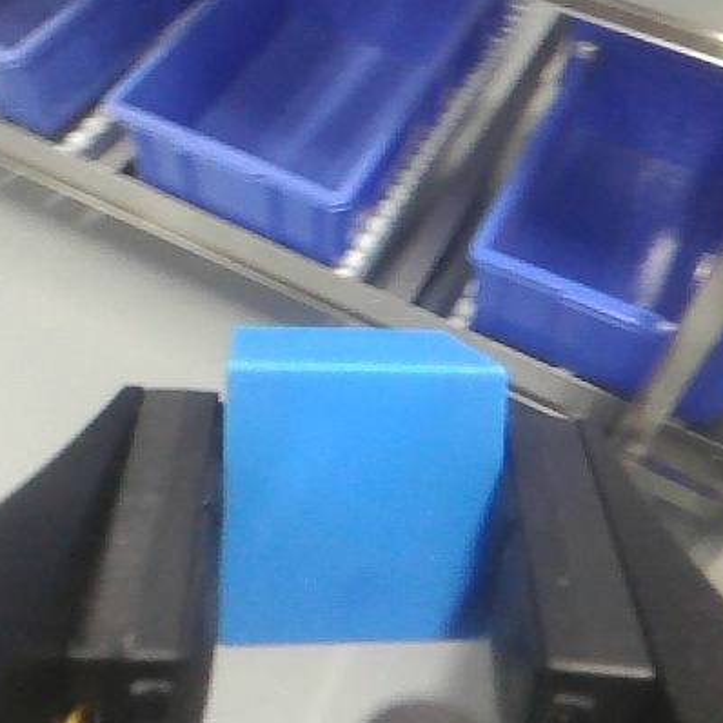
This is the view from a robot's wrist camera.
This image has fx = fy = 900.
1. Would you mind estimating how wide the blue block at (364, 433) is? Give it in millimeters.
Approx. 31 mm.
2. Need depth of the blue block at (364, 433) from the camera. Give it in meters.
Approx. 0.104 m.
